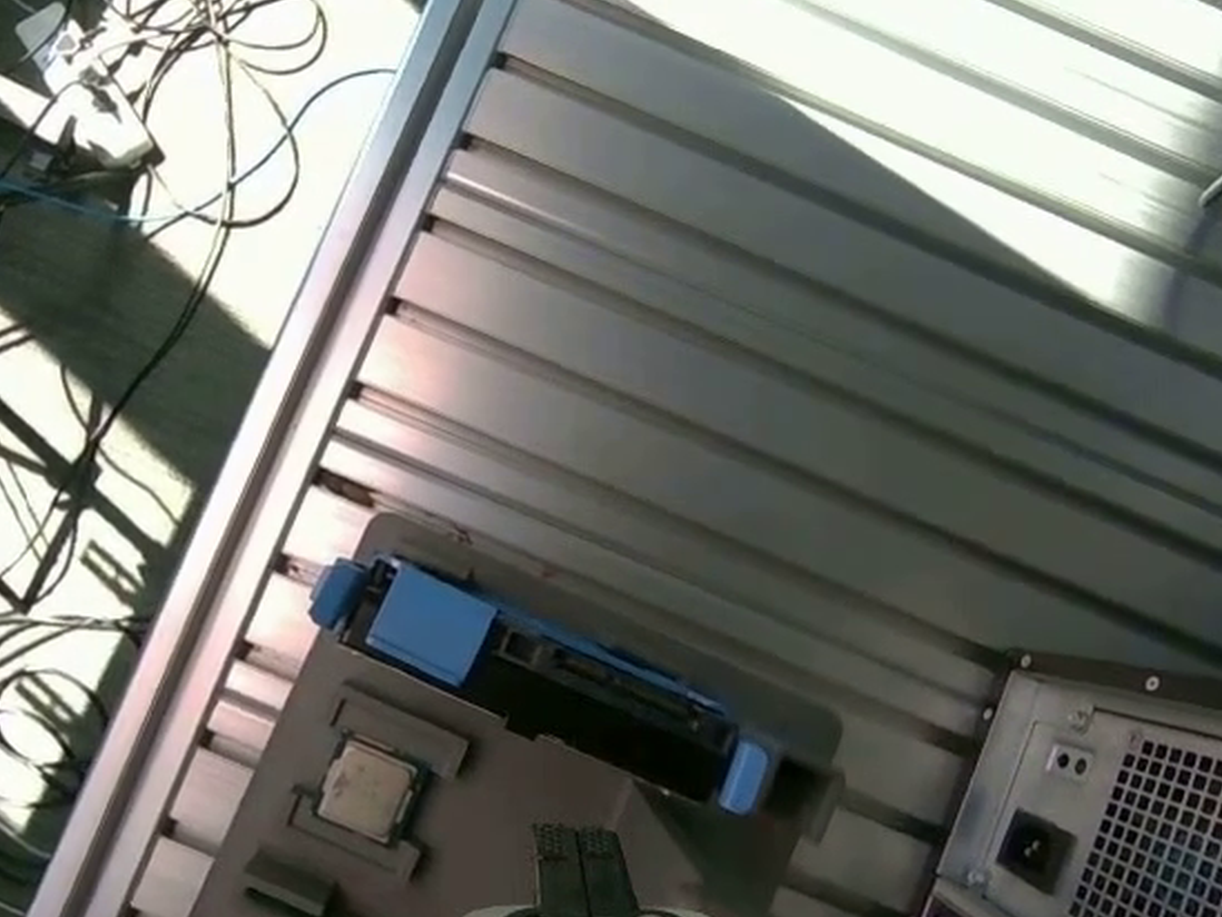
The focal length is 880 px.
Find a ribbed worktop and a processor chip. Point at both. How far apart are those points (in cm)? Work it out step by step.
Ribbed worktop: at (818, 379), depth ≈ 38.3 cm
Processor chip: at (363, 789), depth ≈ 34.9 cm
Difference in the image plane ≈ 25.5 cm
Depth difference = 38.3 - 34.9 = 3.4 cm
Straight-line distance = √(difference in the image plane² + depth difference²) = √(25.5² + 3.4²) = 25.7 cm
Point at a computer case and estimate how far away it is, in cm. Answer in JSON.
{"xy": [1114, 849], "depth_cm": 30.2}
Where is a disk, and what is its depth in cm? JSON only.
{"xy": [582, 682], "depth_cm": 22.0}
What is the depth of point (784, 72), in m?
0.389
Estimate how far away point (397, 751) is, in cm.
35.3
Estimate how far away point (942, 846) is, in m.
0.374
